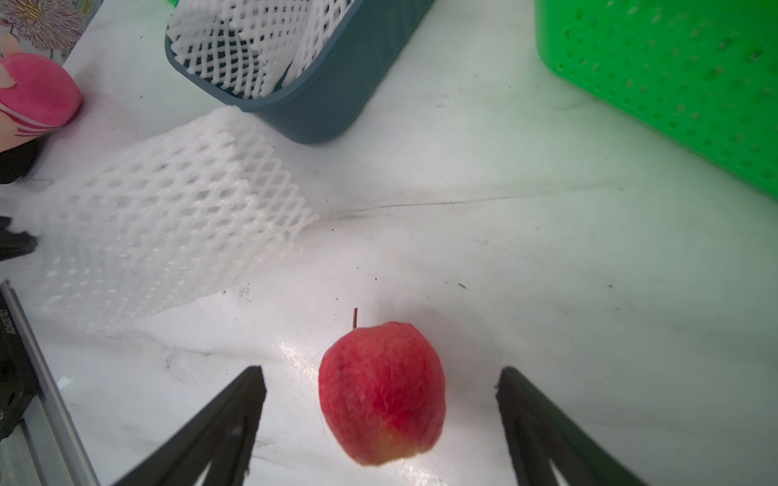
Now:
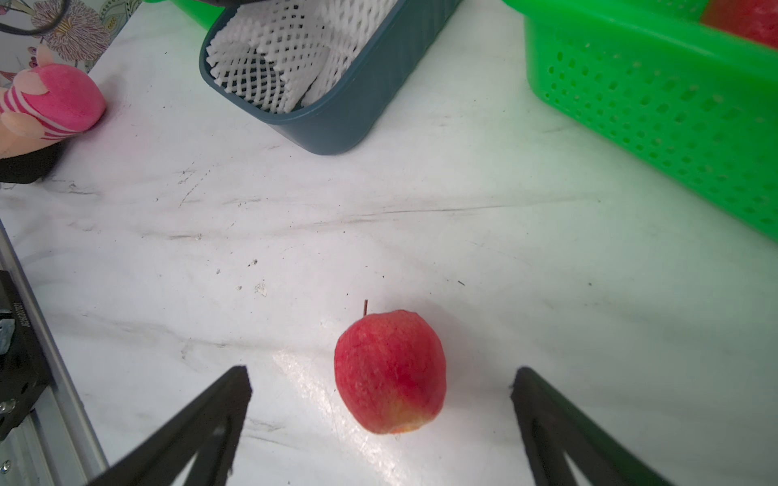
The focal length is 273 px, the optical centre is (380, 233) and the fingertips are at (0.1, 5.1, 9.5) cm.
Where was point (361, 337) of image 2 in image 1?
[346, 358]
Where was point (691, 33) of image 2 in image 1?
out of view
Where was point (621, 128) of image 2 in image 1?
[652, 102]
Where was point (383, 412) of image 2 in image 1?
[371, 446]
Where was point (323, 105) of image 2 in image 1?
[302, 84]
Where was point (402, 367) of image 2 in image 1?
[392, 395]
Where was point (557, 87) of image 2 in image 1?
[573, 55]
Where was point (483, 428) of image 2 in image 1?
[489, 450]
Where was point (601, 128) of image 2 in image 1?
[626, 102]
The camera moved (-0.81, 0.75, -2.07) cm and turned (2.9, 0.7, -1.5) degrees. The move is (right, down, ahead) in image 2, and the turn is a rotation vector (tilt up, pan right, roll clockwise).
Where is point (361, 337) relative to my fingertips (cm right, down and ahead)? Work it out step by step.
In image 1: (346, 358)
Lens distortion: small
With the camera's turn undone = (346, 358) rotated by (-2.9, -0.7, 1.5) degrees = (338, 374)
Parallax in y = 374 - 337 = 37 px
Pixels from centre = 374 - 233 = 141 px
Depth = (focal length * move down - pixels from centre * move ahead) / parallax = (273 * 0.75 - 141 * (-2.07)) / 37 = (204.75 - (-291.87)) / 37 = 496.62 / 37 = 13.4 cm
Right of the camera: about -0.9 cm
Down from the camera: about 4.8 cm
From the fingertips = (right, down, depth) - fingertips = (-0.9, 4.8, 13.4) - (0.1, 5.1, 9.5) = (-1.0, -0.3, 3.9) cm
Is that point where the fingertips would close? no
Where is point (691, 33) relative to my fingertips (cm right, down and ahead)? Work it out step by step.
In image 1: out of view, so can't triangulate
Depth by eye: about 8.8 cm
Right of the camera: about 10.1 cm
Down from the camera: about -6.0 cm
From the fingertips = (right, down, depth) - fingertips = (10.1, -6.0, 8.8) - (0.1, 5.1, 9.5) = (10.0, -11.1, -0.7) cm
Is that point where the fingertips would close? no
